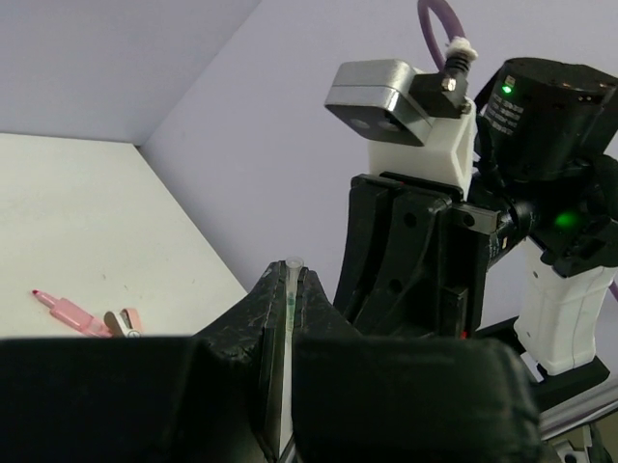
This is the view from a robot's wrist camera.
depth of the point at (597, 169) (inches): 8.8
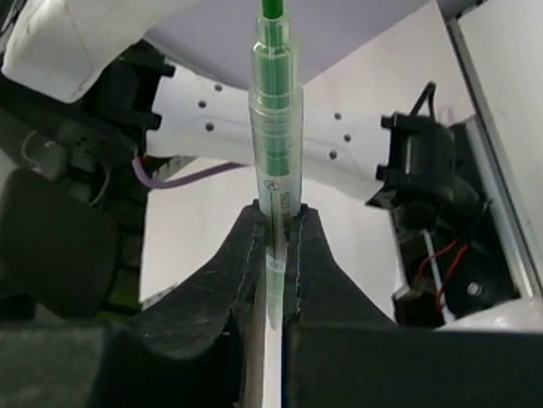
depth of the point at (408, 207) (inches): 19.4
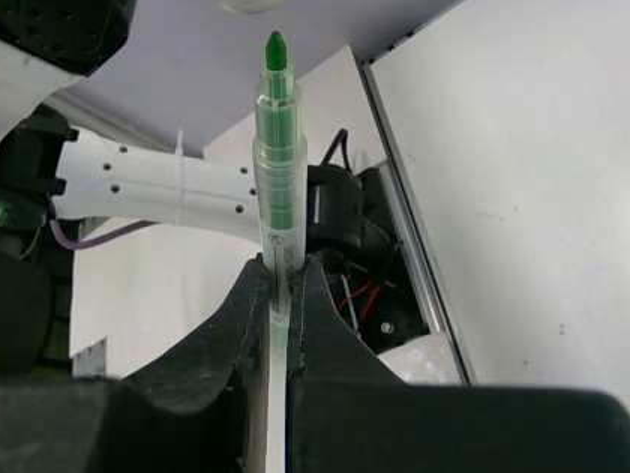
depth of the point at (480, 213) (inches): 22.4
